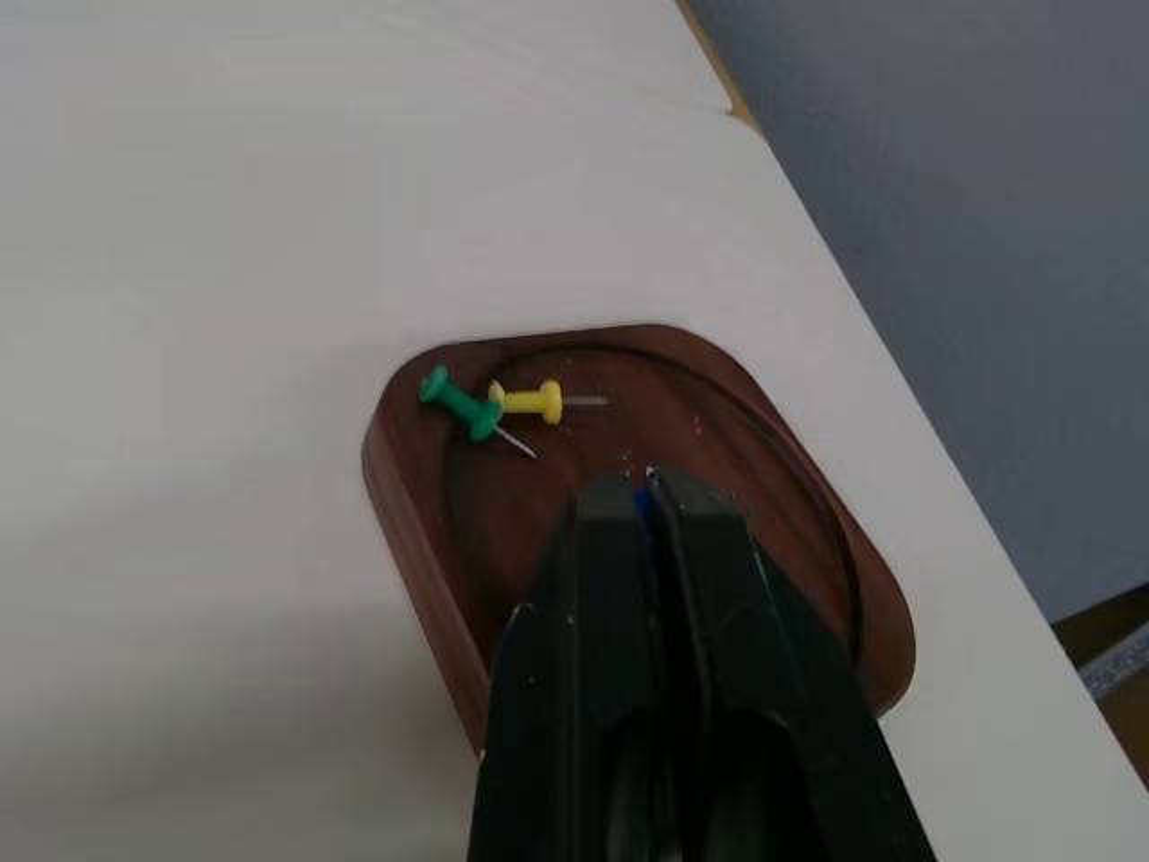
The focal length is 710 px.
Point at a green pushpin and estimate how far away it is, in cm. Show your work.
Location: (480, 413)
Edges: (426, 377), (532, 457)
Apparent span = √((532 - 426)² + (457 - 377)²) = 133 px
Real span ≈ 2.5 cm
Depth = focal length × real span / apparent span = 710 × 2.5 / 133 = 13.3 cm
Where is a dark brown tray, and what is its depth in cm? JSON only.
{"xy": [469, 510], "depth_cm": 12.1}
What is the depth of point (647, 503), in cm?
8.6
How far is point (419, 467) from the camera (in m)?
0.123
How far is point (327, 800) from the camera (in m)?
0.095
